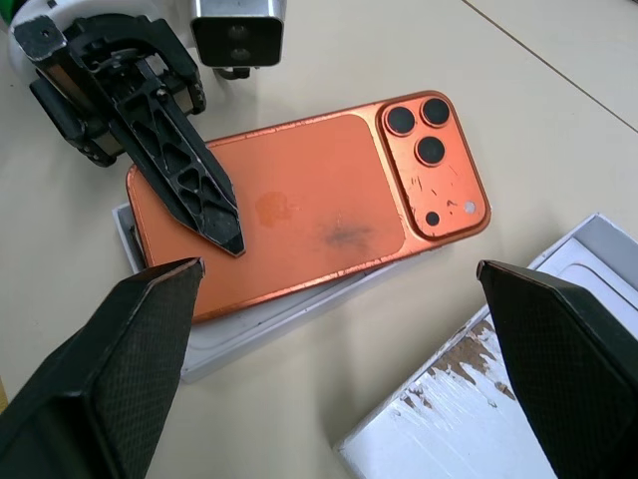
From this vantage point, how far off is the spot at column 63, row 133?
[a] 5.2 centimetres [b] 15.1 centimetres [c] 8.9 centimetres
b
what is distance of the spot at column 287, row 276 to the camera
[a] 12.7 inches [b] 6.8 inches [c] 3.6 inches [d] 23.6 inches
b
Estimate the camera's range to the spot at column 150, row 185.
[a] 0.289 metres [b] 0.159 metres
b
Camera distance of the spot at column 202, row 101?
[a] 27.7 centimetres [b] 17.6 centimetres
b
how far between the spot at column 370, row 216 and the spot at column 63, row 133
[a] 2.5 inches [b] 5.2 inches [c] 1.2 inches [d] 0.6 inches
b
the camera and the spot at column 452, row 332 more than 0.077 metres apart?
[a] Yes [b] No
a
